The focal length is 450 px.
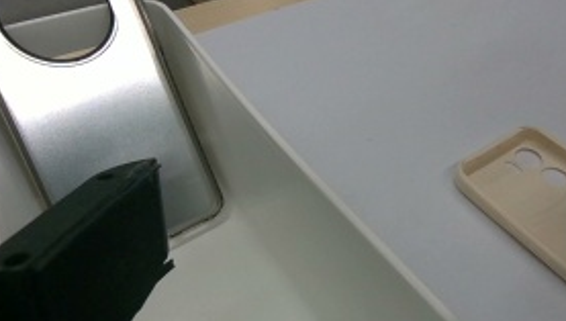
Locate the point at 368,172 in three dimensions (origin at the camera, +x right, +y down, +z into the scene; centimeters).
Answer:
(5.7, 0.8, 28.8)

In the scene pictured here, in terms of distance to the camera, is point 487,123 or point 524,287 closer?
point 524,287

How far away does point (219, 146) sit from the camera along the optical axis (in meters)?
0.231

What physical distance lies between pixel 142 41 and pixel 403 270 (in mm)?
189

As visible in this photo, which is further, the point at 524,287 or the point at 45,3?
the point at 45,3

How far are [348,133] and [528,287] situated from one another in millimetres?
151

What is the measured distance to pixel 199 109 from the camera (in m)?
0.238

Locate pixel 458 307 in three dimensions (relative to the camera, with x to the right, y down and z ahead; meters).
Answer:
(0.089, 0.074, 0.217)

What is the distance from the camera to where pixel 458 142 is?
305 mm

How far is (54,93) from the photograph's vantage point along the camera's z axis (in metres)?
0.231

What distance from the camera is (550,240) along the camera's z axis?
0.241m

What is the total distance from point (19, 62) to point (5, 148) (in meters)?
0.042

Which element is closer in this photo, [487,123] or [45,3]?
[487,123]

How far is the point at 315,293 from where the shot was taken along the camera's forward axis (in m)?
0.196

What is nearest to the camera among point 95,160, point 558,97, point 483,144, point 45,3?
point 95,160

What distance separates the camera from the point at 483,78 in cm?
35.8

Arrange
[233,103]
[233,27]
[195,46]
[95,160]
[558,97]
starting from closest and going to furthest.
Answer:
[233,103] → [195,46] → [95,160] → [558,97] → [233,27]

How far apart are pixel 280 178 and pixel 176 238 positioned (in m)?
0.103

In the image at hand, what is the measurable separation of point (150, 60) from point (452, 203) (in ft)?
0.637

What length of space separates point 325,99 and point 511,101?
0.150 m

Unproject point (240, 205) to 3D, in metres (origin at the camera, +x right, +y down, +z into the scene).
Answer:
(-0.023, 0.024, 0.249)

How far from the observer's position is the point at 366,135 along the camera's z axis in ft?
1.029

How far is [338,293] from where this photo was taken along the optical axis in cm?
17.3
